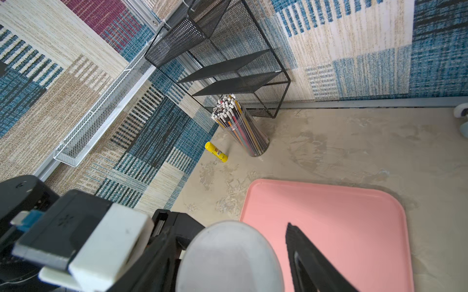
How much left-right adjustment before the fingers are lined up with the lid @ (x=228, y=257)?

Left: 0.2cm.

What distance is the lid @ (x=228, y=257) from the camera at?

8.6cm.

